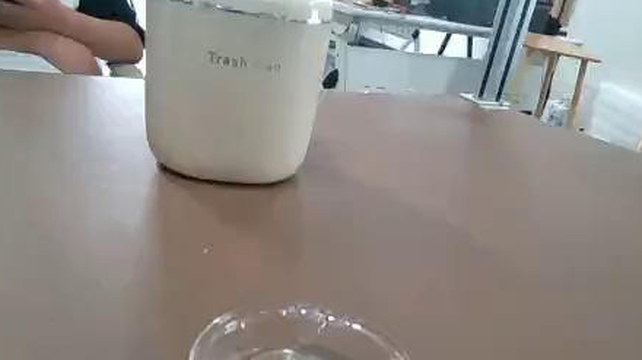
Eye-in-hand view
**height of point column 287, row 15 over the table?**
It's 13 centimetres up.

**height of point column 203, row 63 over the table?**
It's 9 centimetres up.

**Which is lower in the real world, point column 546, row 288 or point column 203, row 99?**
Point column 546, row 288 is lower.

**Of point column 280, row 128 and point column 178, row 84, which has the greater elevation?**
Point column 178, row 84 is higher.

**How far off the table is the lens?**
It's 16 centimetres up.

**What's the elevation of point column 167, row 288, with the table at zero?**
It's 0 centimetres up.

